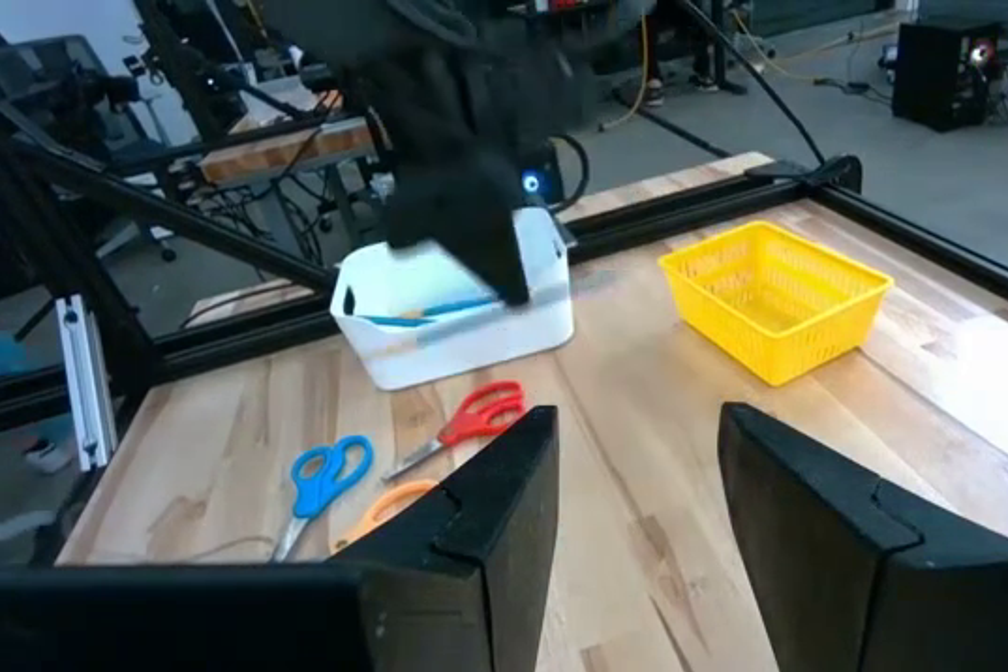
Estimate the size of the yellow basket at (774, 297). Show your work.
Real span ≈ 16.7 cm
Edges: (671, 253), (858, 344)
Span in pixels = √((858 − 671)² + (344 − 253)²) = 208 px
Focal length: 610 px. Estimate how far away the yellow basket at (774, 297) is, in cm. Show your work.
Distance = focal length × real span / span in pixels = 610 × 16.7 / 208 = 49.0 cm
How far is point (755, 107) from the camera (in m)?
3.827
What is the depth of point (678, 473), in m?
0.393
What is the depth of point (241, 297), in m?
0.721
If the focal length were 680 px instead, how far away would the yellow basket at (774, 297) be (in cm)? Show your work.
Distance = focal length × real span / span in pixels = 680 × 16.7 / 208 = 54.6 cm
